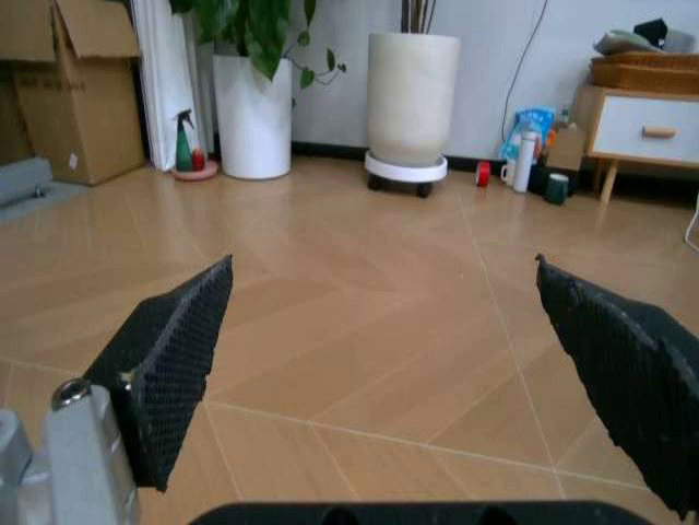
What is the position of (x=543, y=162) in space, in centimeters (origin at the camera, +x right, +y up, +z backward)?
(96.2, 37.4, -171.4)

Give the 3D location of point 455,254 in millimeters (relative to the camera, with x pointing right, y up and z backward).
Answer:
(369, 27, -1184)

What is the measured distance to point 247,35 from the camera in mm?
1463

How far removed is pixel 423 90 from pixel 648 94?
0.975 metres

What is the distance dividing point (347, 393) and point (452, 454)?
206 millimetres

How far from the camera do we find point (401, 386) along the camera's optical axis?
2.332 ft

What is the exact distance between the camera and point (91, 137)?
152.8 centimetres

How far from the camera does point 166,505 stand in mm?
515

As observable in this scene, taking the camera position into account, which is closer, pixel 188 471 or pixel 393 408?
pixel 188 471

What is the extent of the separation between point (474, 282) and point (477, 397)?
1.289 feet

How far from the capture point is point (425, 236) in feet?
4.210

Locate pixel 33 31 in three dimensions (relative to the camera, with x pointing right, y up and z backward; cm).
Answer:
(-118.2, 66.3, -133.5)

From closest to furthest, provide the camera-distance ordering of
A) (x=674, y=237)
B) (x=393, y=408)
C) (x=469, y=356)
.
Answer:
(x=393, y=408), (x=469, y=356), (x=674, y=237)

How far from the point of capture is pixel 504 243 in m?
1.265

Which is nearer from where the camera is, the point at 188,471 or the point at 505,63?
the point at 188,471

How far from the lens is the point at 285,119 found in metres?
1.747

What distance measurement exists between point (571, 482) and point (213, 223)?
3.880 feet

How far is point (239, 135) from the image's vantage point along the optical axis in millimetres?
1672

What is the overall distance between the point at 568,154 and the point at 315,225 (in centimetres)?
123.2

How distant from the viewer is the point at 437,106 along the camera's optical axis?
1.504 meters

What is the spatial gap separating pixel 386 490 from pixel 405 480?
0.124 feet

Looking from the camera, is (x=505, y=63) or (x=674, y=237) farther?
(x=505, y=63)

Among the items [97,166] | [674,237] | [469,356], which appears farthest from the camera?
[97,166]
